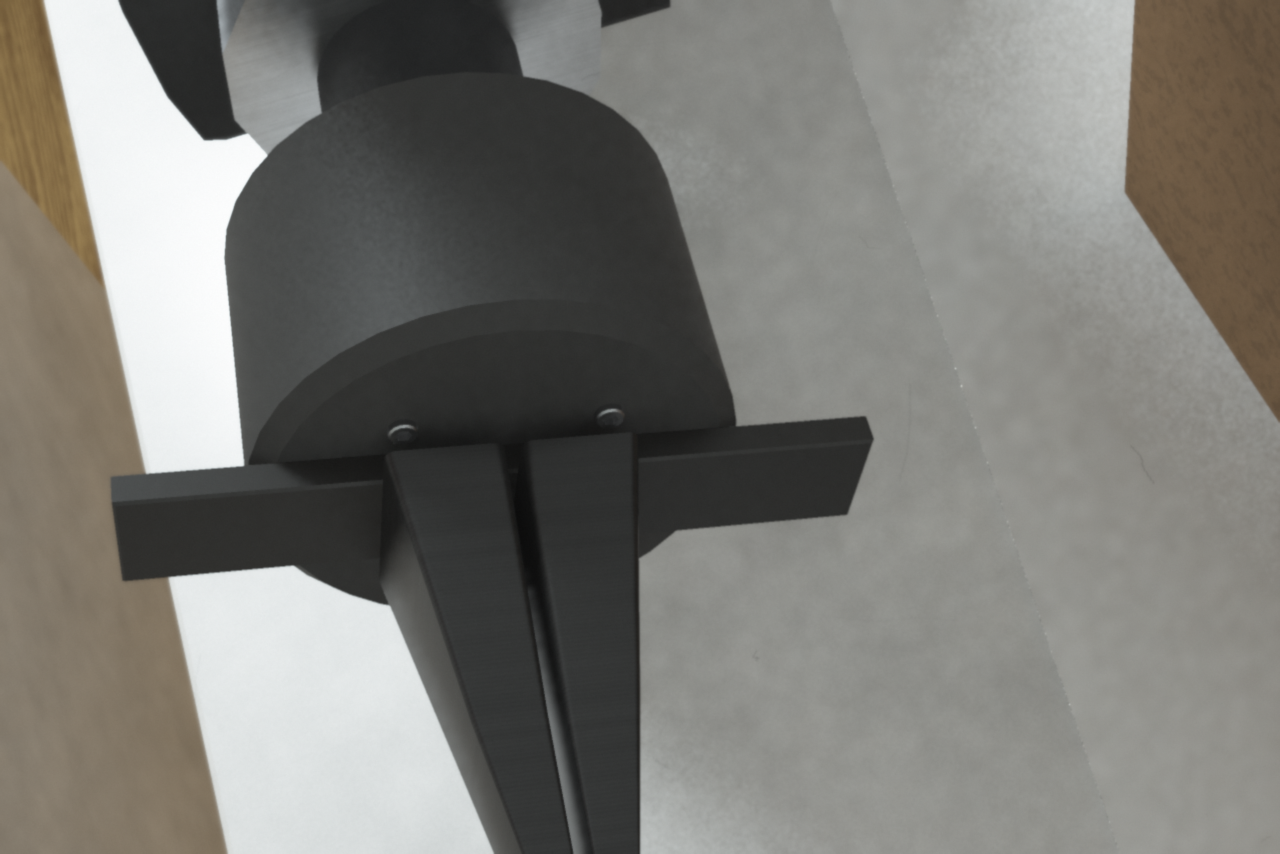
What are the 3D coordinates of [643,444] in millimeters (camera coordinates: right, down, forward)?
(1, 3, 324)

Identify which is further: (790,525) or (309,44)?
(790,525)

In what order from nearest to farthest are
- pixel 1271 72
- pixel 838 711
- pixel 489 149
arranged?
1. pixel 489 149
2. pixel 1271 72
3. pixel 838 711

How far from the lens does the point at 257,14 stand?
37.5cm

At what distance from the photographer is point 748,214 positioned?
0.520 metres

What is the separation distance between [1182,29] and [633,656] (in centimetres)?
20.5

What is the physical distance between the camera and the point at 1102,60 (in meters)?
0.521

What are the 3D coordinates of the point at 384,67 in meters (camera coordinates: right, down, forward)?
(-0.048, -0.067, 0.365)

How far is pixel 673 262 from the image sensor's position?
32.8 centimetres

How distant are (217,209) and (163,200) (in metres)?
0.018

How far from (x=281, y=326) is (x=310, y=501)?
29mm

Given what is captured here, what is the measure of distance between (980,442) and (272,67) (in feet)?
0.640

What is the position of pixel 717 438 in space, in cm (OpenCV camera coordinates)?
(1.3, 0.2, 32.7)

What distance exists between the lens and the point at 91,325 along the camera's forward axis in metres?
1.241

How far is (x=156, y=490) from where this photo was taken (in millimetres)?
306

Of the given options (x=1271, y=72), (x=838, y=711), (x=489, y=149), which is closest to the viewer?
(x=489, y=149)

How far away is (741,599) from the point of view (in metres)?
0.468

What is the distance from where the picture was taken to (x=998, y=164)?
0.512 meters

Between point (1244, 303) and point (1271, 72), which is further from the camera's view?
point (1244, 303)

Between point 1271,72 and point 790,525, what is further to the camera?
point 790,525

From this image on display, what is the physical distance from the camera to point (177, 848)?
1.022 m

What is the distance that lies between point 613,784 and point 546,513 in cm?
4.5

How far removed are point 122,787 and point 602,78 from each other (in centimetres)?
56.4
